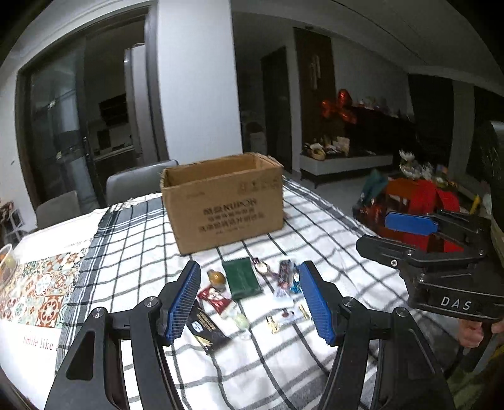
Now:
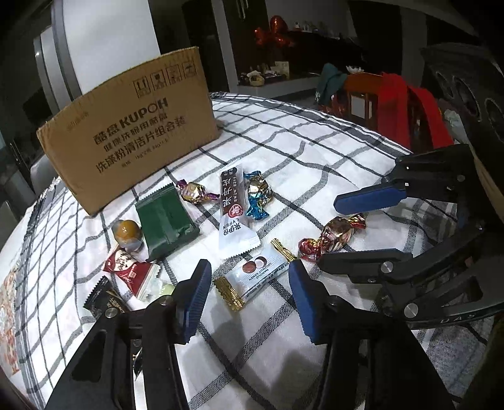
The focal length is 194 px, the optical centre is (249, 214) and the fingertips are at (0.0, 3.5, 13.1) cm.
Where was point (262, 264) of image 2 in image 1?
[291, 315]
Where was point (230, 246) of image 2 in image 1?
[278, 303]
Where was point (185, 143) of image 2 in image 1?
[259, 228]
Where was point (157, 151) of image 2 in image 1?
[241, 230]
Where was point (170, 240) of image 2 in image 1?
[246, 292]
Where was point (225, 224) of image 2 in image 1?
[278, 291]
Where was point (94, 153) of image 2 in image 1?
[200, 219]
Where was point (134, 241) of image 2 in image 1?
[221, 285]
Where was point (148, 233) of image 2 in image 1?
[232, 284]
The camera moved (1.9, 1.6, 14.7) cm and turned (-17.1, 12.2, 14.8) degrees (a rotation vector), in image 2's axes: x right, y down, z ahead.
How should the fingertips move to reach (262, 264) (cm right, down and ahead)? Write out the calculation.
In image 1: (291, 315)
Lens distortion: too large to triangulate
Depth ~ 12.8 cm
Right of the camera = (x - centre x) * depth / focal length = (262 - 249) * 12.8 / 194 = 0.9 cm
Down from the camera = (y - centre y) * depth / focal length = (264 - 214) * 12.8 / 194 = 3.3 cm
Offset = (right, down, depth) - fingertips = (0.9, 3.3, 12.8) - (0.0, 3.5, 13.1) = (0.9, -0.2, -0.3) cm
Between the fingers? yes
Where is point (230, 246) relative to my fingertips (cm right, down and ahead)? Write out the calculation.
In image 1: (278, 303)
Lens distortion: too large to triangulate
Depth ~ 14.4 cm
Right of the camera = (x - centre x) * depth / focal length = (230 - 249) * 14.4 / 194 = -1.4 cm
Down from the camera = (y - centre y) * depth / focal length = (246 - 214) * 14.4 / 194 = 2.4 cm
Offset = (right, down, depth) - fingertips = (-1.4, 2.4, 14.4) - (0.0, 3.5, 13.1) = (-1.4, -1.1, 1.3) cm
Between the fingers? no
